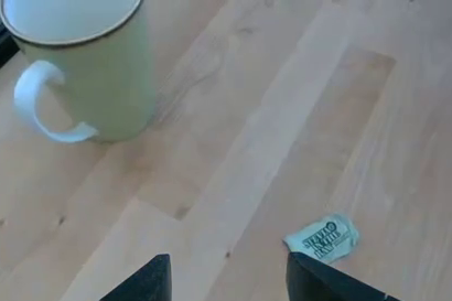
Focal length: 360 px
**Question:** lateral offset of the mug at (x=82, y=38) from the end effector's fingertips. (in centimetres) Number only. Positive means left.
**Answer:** +8.1

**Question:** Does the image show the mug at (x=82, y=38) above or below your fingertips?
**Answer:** Above

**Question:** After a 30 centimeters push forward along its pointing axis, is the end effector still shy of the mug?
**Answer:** No

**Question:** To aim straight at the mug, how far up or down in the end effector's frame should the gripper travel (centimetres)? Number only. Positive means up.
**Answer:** +7.7

